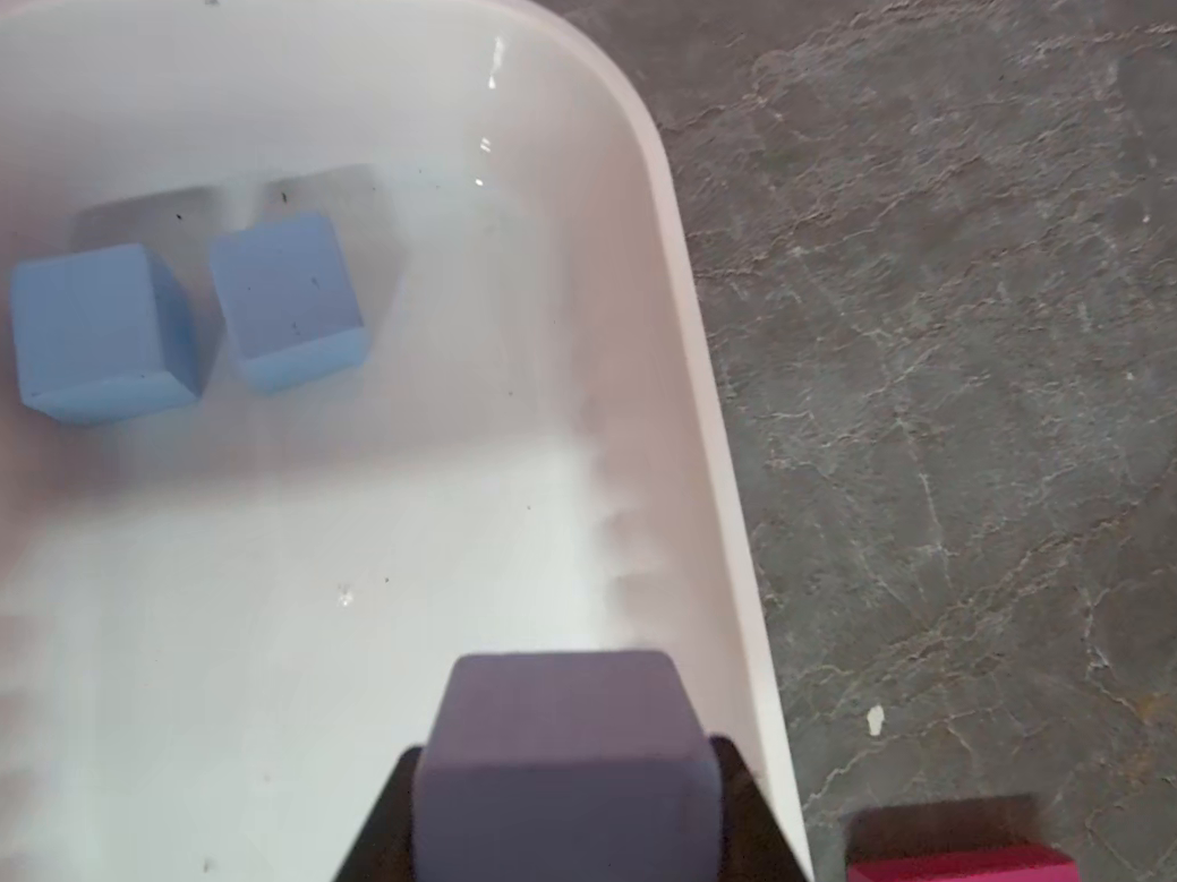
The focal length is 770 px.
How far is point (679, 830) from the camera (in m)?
0.074
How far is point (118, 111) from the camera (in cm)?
17.4
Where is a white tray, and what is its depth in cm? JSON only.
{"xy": [114, 643], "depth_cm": 18.1}
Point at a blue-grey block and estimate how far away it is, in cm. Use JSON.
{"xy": [281, 280], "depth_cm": 18.0}
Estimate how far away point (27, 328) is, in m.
0.167
